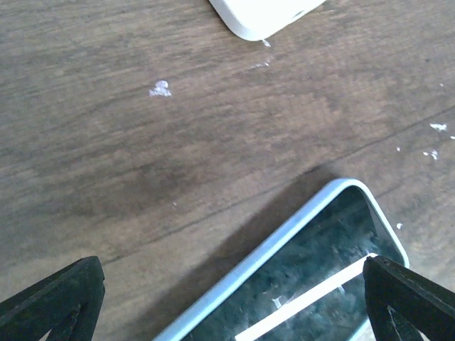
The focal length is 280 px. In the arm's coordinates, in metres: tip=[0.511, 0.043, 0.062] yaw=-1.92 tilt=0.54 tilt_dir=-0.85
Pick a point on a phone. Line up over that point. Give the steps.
Phone: at (297, 288)
Where the gripper would land: (206, 245)
Error right in the picture ≈ 0.044 m
Error up in the picture ≈ -0.022 m
Picture right, in the arm's axes = (cos(yaw), sin(yaw)) = (cos(-1.92), sin(-1.92)) = (-0.342, -0.940)
Picture up, in the arm's axes = (-sin(yaw), cos(yaw)) = (0.940, -0.342)
Move = error right × picture right + error up × picture up = 0.044 × (-0.342, -0.940) + (-0.022) × (0.940, -0.342) = (-0.036, -0.034) m
New position = tip + move = (0.511, 0.043) + (-0.036, -0.034) = (0.475, 0.009) m
Length of the move = √((-0.036)² + (-0.034)²) = 0.050 m
Lined up before moving (within 0.02 m)? 0.050 ≥ 0.02, so no
